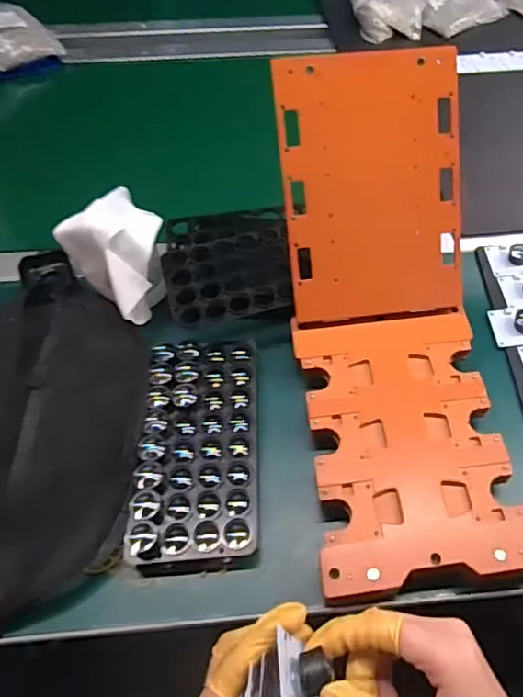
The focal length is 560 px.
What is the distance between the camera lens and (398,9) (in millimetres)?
836

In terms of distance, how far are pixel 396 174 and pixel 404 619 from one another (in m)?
0.35

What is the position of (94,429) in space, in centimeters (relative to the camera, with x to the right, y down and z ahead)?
(-14.4, 6.9, 52.1)

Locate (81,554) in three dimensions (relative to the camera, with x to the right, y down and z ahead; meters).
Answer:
(-0.143, 0.165, 0.492)

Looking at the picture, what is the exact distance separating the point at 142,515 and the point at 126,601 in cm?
6.8

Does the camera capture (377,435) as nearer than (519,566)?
No

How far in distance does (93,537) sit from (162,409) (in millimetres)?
115

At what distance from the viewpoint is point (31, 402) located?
0.51 metres

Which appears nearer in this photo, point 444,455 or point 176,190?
point 444,455

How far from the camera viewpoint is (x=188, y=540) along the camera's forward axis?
460 millimetres

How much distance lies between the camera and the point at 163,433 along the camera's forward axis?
502 millimetres

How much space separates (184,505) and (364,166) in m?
0.33

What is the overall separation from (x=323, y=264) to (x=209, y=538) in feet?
0.82

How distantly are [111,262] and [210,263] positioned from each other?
0.09 m

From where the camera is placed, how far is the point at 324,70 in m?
0.46

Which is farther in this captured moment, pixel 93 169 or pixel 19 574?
pixel 93 169

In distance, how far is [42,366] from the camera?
1.718 ft

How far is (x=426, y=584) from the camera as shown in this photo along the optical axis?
44.2 cm

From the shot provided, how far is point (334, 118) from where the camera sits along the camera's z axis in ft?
1.53

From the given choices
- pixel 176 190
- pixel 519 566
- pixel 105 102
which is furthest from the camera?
pixel 176 190

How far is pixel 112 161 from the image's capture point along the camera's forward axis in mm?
1039

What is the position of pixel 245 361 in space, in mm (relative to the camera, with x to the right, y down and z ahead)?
(-13, 11, 544)

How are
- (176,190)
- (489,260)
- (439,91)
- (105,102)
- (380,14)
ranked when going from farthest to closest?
(176,190) → (105,102) → (380,14) → (489,260) → (439,91)
